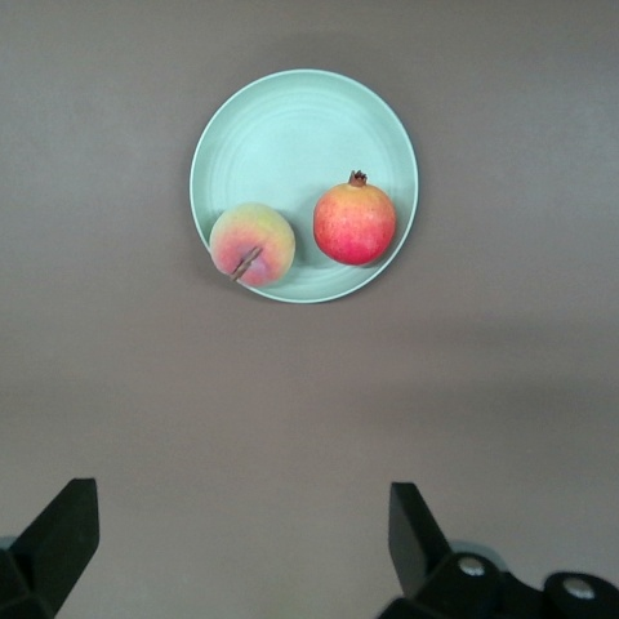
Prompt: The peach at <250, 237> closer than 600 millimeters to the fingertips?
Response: yep

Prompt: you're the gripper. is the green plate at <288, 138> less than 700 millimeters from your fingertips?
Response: yep

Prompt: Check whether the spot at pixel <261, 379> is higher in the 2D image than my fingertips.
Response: Yep.

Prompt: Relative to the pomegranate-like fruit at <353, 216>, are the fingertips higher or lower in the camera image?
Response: The fingertips are lower in the camera image.

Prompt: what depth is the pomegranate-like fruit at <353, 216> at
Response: The camera sees the pomegranate-like fruit at <353, 216> at a depth of 441 millimeters.

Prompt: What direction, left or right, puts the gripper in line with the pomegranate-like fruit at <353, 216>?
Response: Compared with the jaws, the pomegranate-like fruit at <353, 216> is off to the right.

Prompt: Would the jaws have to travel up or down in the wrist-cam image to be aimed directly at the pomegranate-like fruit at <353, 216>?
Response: To line up on the pomegranate-like fruit at <353, 216>, the camera view shows the gripper should go up.

